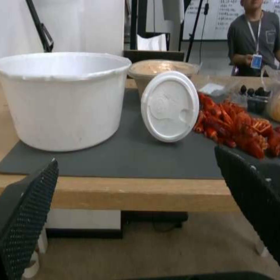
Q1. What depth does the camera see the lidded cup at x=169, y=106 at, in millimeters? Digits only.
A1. 301

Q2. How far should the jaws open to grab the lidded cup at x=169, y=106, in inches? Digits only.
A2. 3.6

